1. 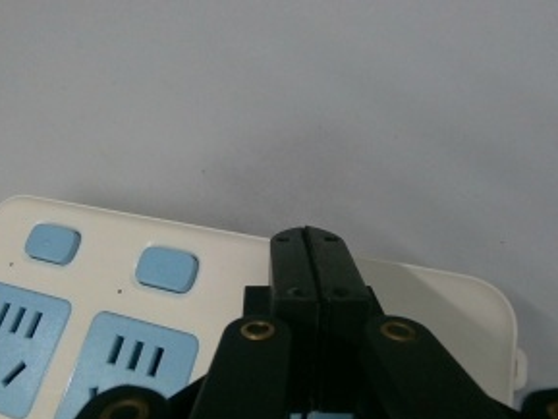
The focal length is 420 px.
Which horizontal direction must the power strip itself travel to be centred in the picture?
right
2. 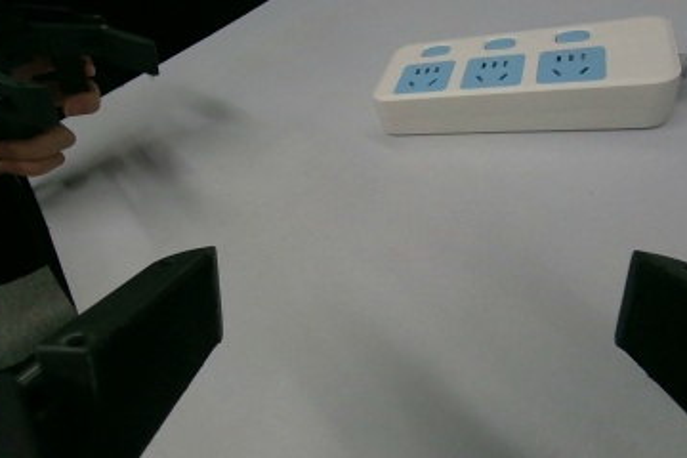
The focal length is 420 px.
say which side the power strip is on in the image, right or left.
right
